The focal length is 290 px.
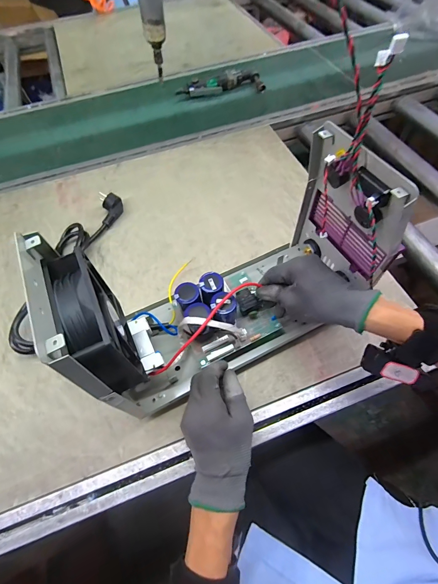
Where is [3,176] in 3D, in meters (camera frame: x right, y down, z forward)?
(-0.512, -0.275, 0.689)

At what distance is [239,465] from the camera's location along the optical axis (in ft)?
1.058

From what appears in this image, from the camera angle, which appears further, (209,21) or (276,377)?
(209,21)

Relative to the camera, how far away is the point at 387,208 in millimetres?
301

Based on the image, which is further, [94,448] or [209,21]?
[209,21]

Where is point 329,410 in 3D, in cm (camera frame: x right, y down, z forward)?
(14.9, 16.1, 39.2)

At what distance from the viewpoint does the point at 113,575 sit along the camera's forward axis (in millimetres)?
846

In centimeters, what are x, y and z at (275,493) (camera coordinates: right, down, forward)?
(8.7, 30.9, 44.5)

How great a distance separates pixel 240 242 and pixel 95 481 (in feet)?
1.409

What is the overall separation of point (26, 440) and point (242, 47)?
4.226ft

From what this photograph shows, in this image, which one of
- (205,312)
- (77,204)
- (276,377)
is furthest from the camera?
(77,204)

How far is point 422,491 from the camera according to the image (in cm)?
97.6

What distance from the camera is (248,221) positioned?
58.3 cm

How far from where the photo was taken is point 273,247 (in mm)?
538

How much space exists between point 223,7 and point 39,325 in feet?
5.080

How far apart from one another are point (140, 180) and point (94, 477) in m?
0.558

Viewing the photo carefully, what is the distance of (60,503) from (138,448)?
0.108m

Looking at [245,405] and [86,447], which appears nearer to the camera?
[245,405]

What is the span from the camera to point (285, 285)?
1.239ft

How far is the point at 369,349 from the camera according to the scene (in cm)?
36.0

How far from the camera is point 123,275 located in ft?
1.678

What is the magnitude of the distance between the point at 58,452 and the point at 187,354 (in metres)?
0.214

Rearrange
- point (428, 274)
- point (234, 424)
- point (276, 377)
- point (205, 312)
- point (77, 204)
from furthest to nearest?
point (77, 204)
point (428, 274)
point (276, 377)
point (205, 312)
point (234, 424)
